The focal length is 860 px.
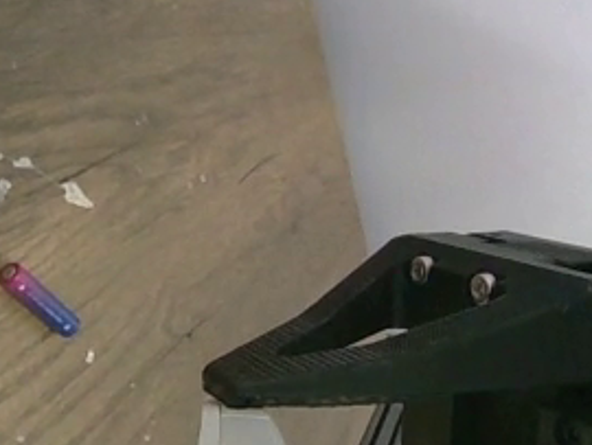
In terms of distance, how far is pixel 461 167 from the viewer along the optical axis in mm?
793

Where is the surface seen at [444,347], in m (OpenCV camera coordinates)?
(0.029, 0.024, 0.169)

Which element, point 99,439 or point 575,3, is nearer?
point 99,439

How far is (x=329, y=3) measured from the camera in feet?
2.555

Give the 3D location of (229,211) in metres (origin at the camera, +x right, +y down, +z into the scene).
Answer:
(-0.041, -0.006, 0.528)

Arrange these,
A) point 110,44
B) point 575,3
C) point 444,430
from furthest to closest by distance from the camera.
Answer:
point 575,3
point 110,44
point 444,430

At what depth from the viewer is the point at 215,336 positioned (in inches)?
19.18

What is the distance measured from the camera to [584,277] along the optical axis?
0.179 m

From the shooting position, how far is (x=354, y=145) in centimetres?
81.3

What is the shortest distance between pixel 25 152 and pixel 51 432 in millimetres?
115

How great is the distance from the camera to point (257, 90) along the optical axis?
0.599m

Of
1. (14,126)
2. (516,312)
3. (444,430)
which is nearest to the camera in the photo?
(516,312)

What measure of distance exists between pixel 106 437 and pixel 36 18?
0.612 feet

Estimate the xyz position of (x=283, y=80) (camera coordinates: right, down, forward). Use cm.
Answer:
(-1.0, -10.7, 64.9)

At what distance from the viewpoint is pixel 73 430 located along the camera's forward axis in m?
0.353

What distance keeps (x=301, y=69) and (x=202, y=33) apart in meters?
0.173

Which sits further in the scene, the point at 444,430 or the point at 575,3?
the point at 575,3

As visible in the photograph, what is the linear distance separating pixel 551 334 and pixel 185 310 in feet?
1.009

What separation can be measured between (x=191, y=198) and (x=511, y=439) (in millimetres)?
309

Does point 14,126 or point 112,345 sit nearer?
point 14,126

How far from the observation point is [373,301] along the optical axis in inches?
8.06

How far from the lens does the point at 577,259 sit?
200mm

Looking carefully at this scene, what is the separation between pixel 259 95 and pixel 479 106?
25.3cm
